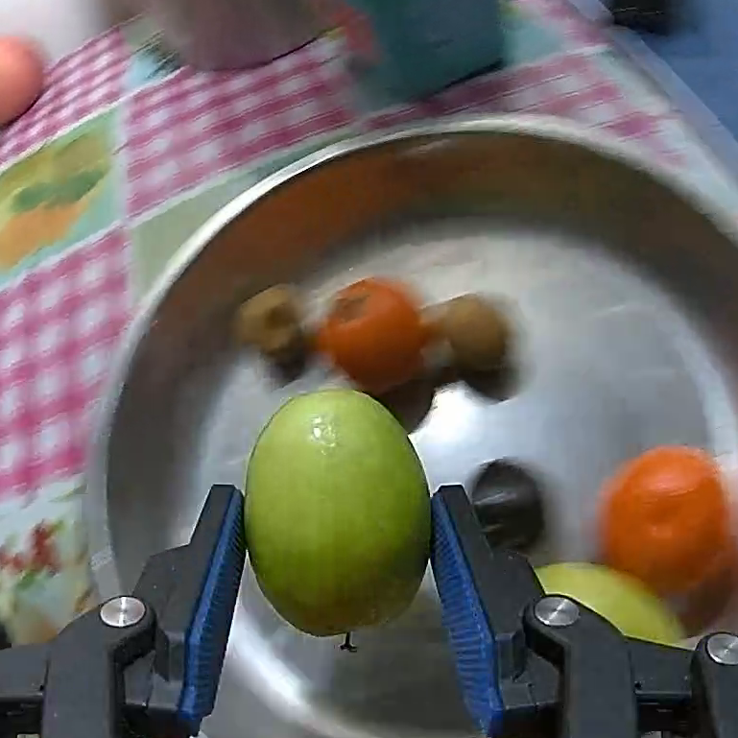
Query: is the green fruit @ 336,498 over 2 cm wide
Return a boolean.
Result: true
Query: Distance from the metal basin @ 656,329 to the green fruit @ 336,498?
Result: about 13.0 cm
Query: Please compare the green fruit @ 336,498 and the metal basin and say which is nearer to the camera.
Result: the green fruit
